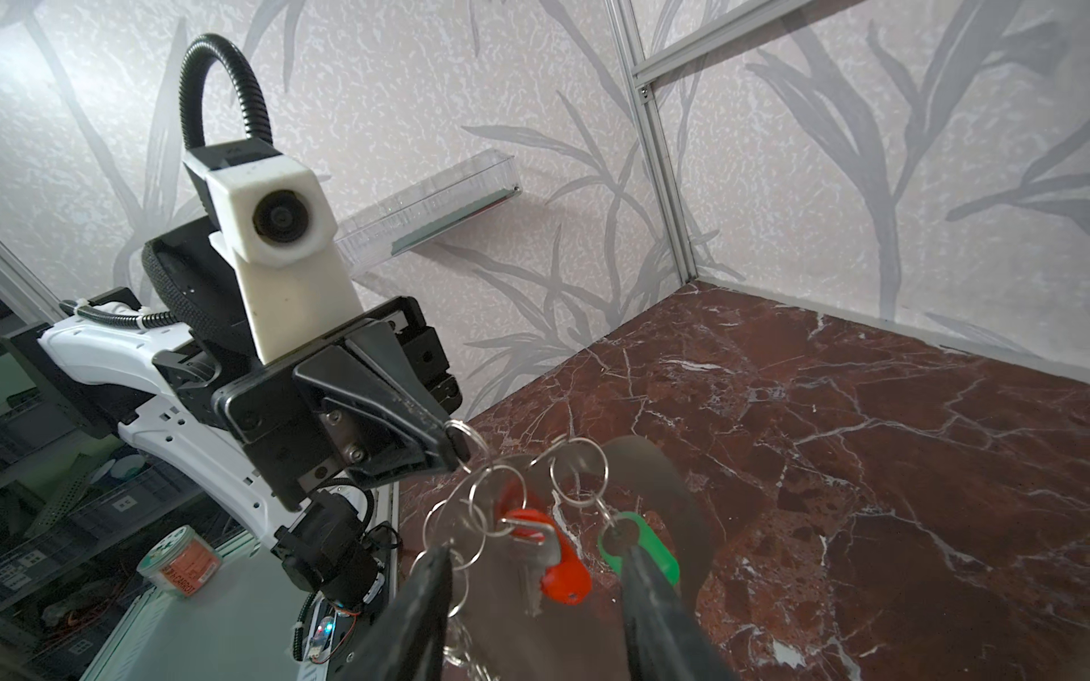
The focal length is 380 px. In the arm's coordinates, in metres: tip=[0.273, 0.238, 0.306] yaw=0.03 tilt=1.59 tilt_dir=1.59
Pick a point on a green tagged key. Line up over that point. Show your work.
Green tagged key: at (630, 533)
Going straight down, the gripper lands: below the picture
Offset right in the picture ≈ 0.019 m
Offset up in the picture ≈ 0.058 m
Picture right, in the arm's axes = (cos(yaw), sin(yaw)) = (cos(0.03), sin(0.03)) = (1.000, 0.030)
Picture up, in the arm's axes = (-sin(yaw), cos(yaw)) = (-0.030, 1.000)
Move = offset right · picture right + offset up · picture up = 0.019 · (1.000, 0.030) + 0.058 · (-0.030, 1.000) = (0.017, 0.059) m
Goal = tip + move = (0.273, 0.238) + (0.017, 0.059) = (0.290, 0.297) m
Distance to move = √(0.017² + 0.059²) = 0.061 m
Lined up already (within 0.02 m)? 0.061 ≥ 0.02, so no
